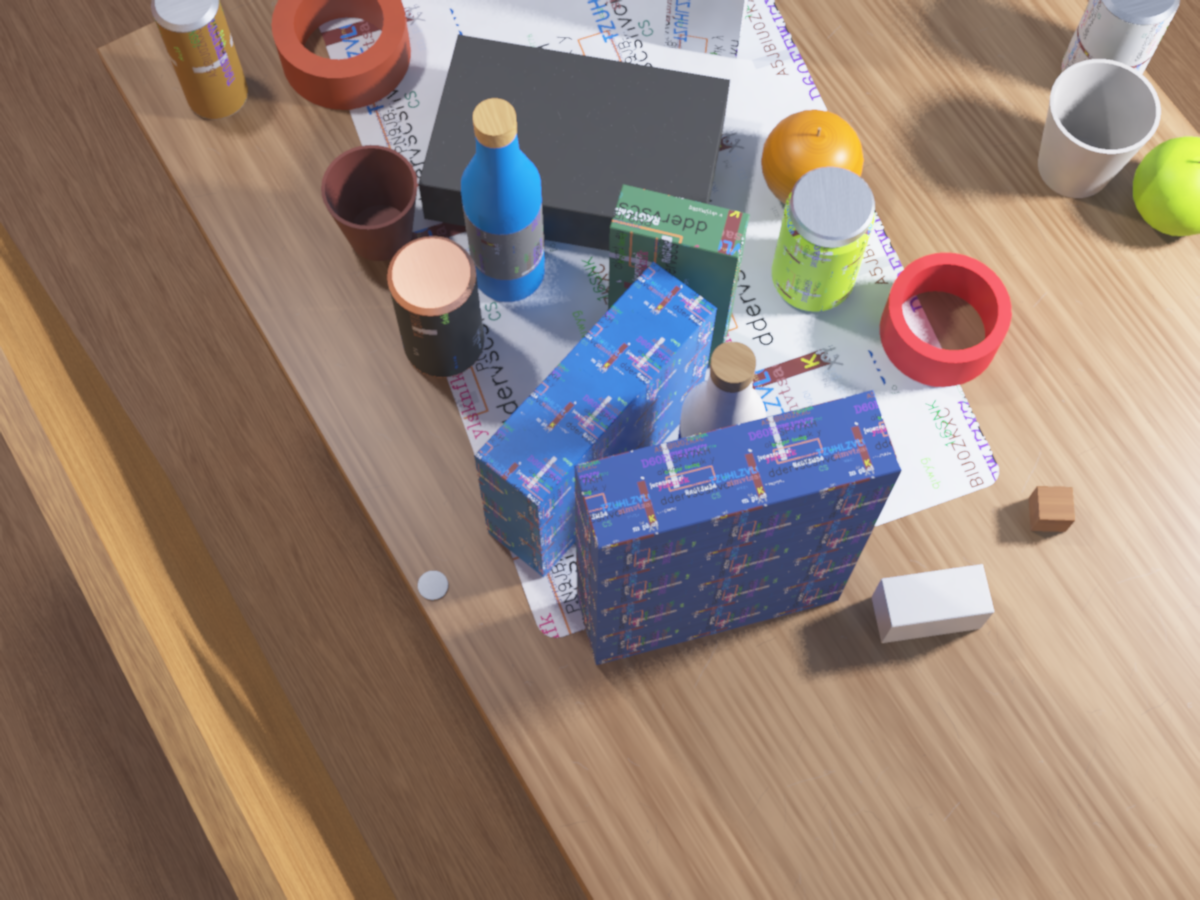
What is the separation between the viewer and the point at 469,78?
1399mm

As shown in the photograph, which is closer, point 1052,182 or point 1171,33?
point 1052,182

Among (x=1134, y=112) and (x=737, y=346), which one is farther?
(x=1134, y=112)

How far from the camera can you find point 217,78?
4.580 ft

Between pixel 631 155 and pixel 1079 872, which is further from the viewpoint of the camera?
pixel 631 155

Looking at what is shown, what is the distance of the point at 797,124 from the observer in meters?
1.37

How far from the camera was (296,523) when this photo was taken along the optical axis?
2.24 meters

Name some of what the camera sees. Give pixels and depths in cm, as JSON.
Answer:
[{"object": "box", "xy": [728, 524], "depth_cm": 104.0}]

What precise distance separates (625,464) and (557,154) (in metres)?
0.42

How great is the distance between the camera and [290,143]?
1.44 metres

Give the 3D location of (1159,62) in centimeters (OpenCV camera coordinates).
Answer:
(82.7, -57.3, 250.7)

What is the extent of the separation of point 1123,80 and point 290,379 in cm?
71.7

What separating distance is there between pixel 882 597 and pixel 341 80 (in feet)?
2.02

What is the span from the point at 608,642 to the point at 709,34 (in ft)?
1.81

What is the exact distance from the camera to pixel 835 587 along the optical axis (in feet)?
4.13

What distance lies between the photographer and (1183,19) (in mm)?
2535

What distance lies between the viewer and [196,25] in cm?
133.0

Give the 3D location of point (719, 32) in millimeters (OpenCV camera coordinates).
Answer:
(102, -356, 1446)
